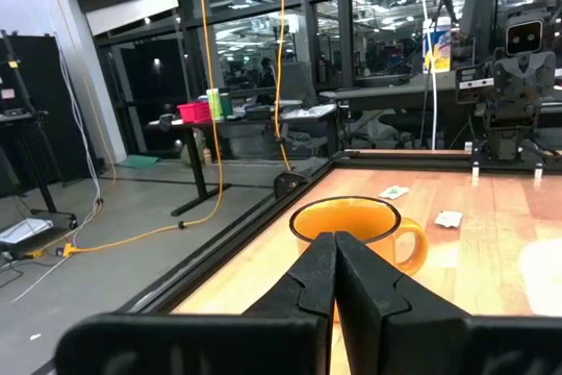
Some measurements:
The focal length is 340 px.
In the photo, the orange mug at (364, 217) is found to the right of the gripper.
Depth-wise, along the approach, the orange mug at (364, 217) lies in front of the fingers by 25.5 centimetres.
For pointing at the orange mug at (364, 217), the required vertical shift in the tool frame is down.
